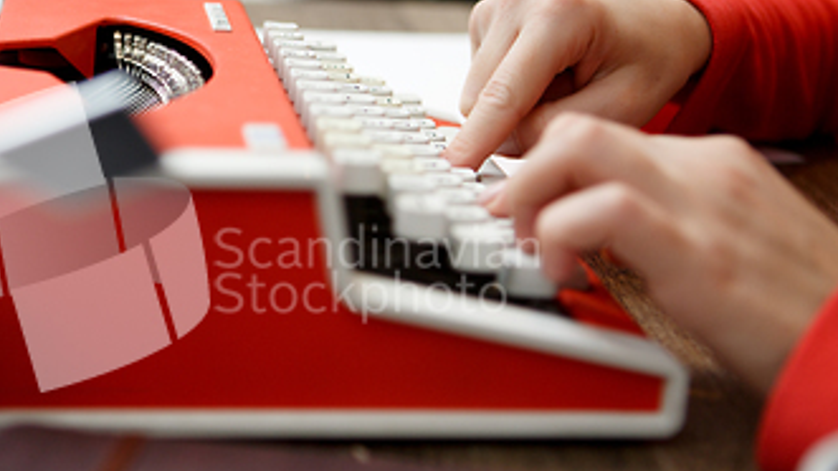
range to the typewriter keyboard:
569 mm
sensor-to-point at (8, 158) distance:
527 mm
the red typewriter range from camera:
538 mm
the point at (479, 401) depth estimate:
544 mm
